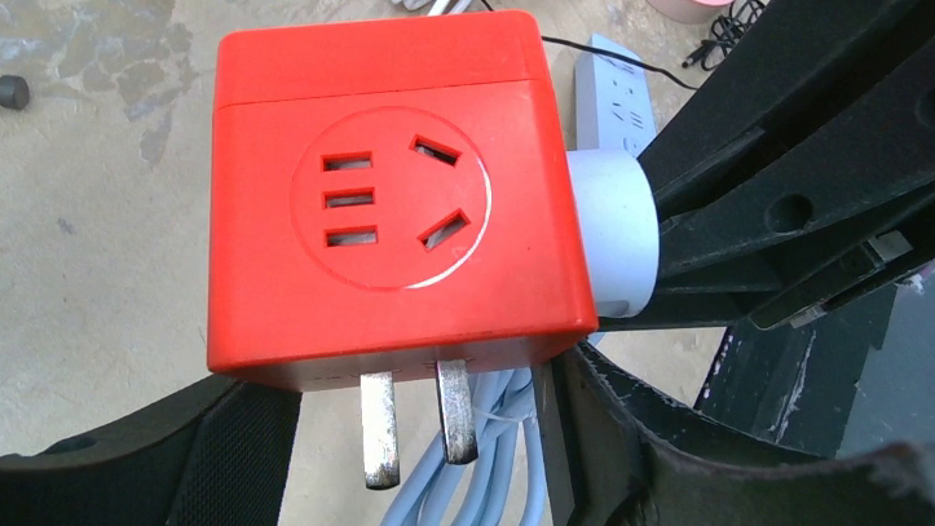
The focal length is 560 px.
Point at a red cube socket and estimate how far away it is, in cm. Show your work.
Pixel: (398, 264)
Opposite edges: (211, 215), (571, 187)
Size in the image = √((571 - 211)² + (215 - 187)²) = 361 px
Physical size ≈ 5.5 cm
Distance = focal length × physical size / size in the image = 560 × 5.5 / 361 = 8.5 cm
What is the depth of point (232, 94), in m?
0.088
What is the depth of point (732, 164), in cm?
13.3
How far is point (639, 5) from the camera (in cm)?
46.7
